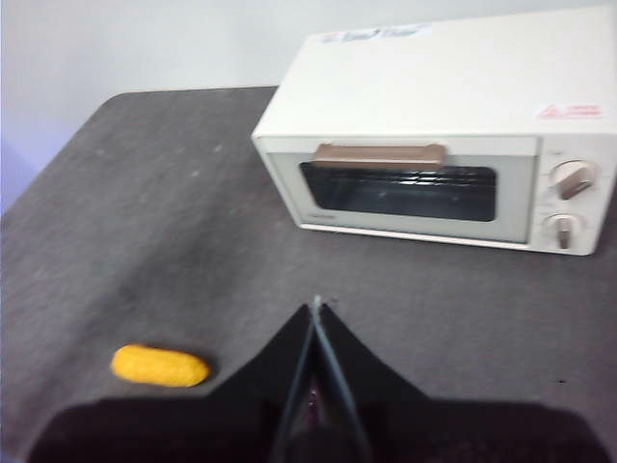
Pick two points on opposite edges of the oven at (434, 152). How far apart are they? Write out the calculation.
True span ≈ 26.5 cm
Edges: (434, 23), (434, 241)
Apparent span = 241 - 23 = 218 px
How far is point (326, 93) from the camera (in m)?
0.503
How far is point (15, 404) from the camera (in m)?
0.597
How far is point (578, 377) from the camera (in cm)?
43.7
